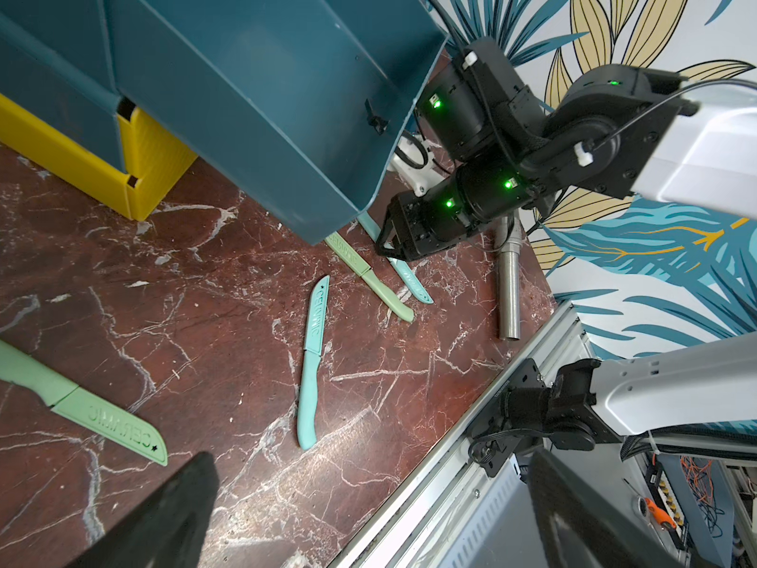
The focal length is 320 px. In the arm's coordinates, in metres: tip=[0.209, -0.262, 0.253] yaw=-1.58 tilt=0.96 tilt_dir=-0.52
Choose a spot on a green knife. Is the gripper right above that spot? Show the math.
Green knife: at (4, 369)
Spot straight below the gripper: (217, 420)
Gap right in the image ~ -0.139 m
Gap up in the image ~ 0.036 m
Image right, in the arm's axes = (cos(yaw), sin(yaw)) = (cos(-1.58), sin(-1.58)) = (-0.009, -1.000)
Image up, in the arm's axes = (-sin(yaw), cos(yaw)) = (1.000, -0.009)
Move = gap right * image right + gap up * image up = -0.139 * (-0.009, -1.000) + 0.036 * (1.000, -0.009) = (0.037, 0.139) m
Target = tip + move = (0.209, -0.262) + (0.037, 0.139) = (0.246, -0.123) m
Length of the move = sqrt(0.037**2 + 0.139**2) = 0.144 m
Lined up (within 0.02 m)? 0.144 >= 0.02, so no
